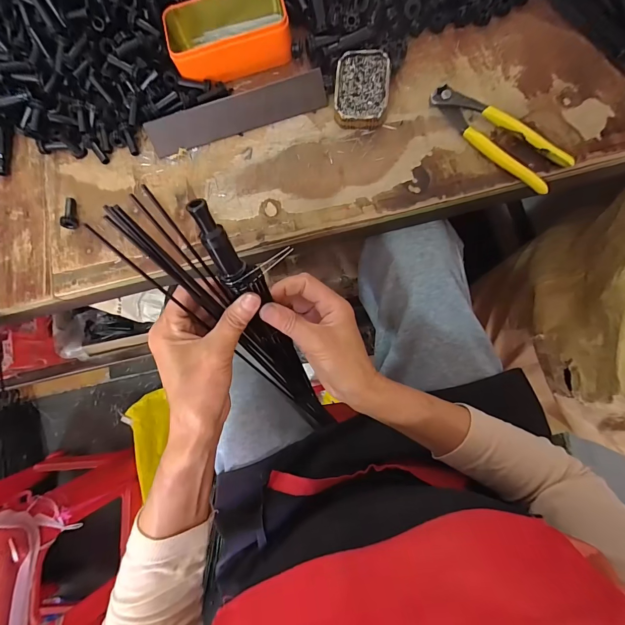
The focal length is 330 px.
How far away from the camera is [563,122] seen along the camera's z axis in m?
0.365

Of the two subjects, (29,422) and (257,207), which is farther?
(29,422)

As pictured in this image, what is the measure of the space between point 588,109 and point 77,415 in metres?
1.425

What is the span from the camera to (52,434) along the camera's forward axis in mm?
1096

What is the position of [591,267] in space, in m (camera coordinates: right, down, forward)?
(0.393, -0.063, 0.470)

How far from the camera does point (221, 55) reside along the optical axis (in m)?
0.394

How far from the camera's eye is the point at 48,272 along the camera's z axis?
0.403 m

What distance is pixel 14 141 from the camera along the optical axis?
0.433 metres

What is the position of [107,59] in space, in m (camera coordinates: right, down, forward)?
(-0.245, -0.302, 0.398)

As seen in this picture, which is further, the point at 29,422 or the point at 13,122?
the point at 29,422

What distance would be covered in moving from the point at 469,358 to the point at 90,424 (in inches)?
47.55

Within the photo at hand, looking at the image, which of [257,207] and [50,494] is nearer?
[257,207]

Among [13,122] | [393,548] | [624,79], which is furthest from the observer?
[13,122]

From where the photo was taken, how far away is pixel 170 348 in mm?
260

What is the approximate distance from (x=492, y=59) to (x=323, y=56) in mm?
197

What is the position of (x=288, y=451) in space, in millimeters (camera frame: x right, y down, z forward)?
(-32, 183, 440)

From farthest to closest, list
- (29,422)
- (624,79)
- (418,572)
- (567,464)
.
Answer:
(29,422) → (624,79) → (567,464) → (418,572)

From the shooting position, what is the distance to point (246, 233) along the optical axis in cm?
38.8

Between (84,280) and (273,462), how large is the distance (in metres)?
0.322

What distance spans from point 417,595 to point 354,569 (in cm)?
4.5

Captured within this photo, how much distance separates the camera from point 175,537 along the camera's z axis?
0.935 feet

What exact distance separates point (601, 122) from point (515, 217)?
1.828ft

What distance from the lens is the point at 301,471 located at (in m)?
0.438
